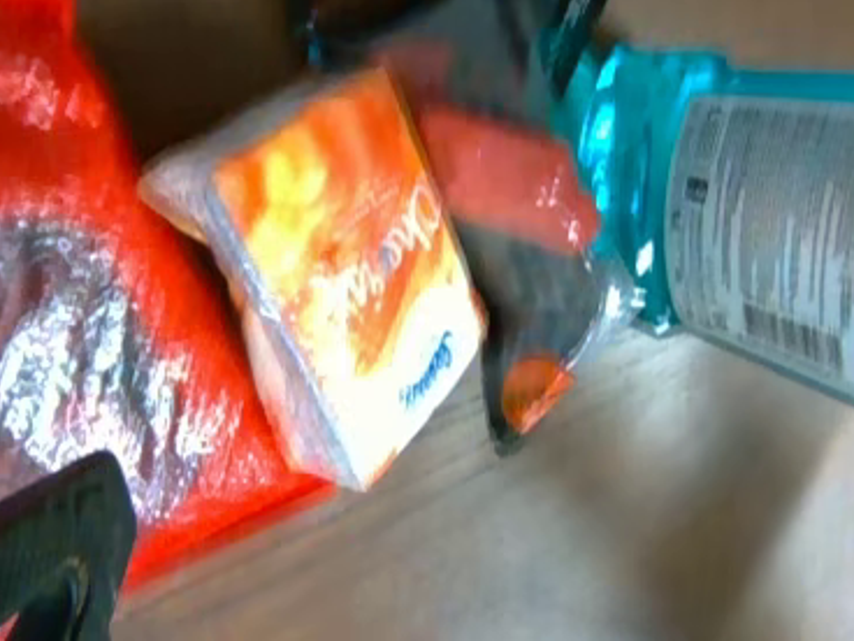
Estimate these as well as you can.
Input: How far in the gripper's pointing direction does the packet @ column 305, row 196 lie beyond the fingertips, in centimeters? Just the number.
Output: 5.7
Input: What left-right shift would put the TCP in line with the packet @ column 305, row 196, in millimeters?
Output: left: 36
